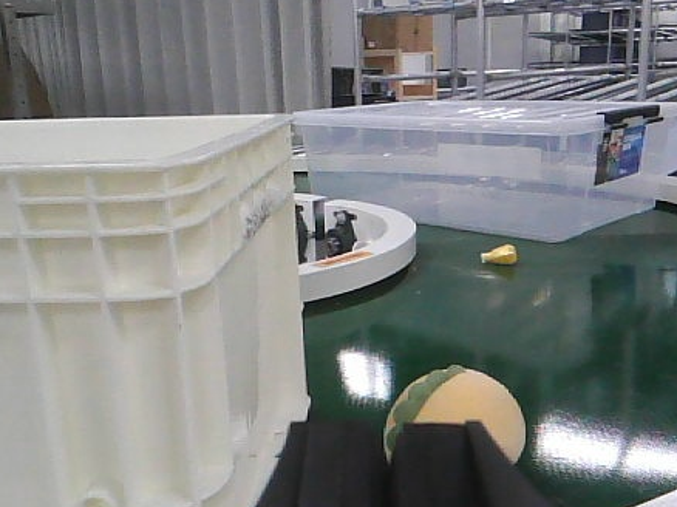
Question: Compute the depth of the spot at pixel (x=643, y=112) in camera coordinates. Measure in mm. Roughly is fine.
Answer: roughly 1148 mm

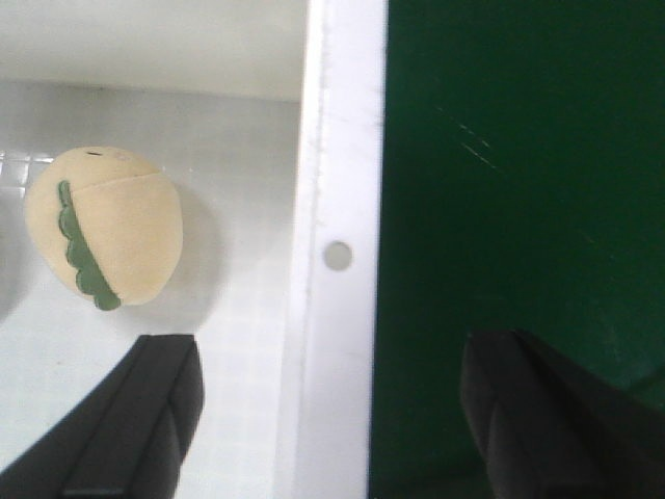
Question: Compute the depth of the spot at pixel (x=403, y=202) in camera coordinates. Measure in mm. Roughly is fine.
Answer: roughly 331 mm

